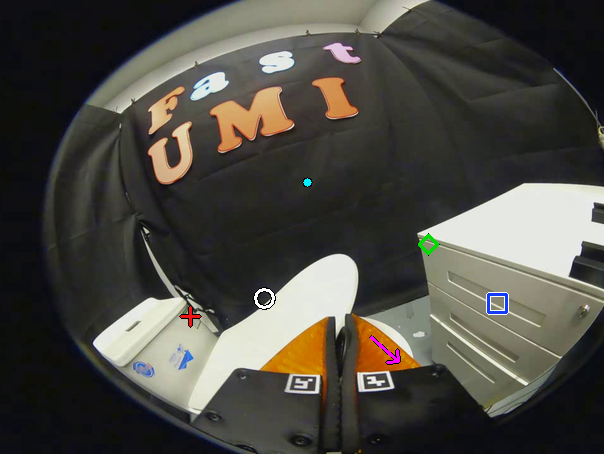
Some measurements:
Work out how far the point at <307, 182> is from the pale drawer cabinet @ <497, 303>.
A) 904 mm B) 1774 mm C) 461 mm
A
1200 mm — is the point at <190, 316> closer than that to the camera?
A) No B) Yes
B
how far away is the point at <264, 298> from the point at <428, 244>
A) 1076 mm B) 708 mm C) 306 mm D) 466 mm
A
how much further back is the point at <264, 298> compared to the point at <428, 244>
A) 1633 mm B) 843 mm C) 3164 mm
B
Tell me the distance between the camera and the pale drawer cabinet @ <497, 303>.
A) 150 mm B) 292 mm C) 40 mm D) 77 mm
A
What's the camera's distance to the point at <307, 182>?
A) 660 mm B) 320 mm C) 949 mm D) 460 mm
C
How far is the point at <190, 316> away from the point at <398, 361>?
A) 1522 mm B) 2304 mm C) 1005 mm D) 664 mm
D
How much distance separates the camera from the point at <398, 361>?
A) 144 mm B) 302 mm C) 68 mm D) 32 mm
C
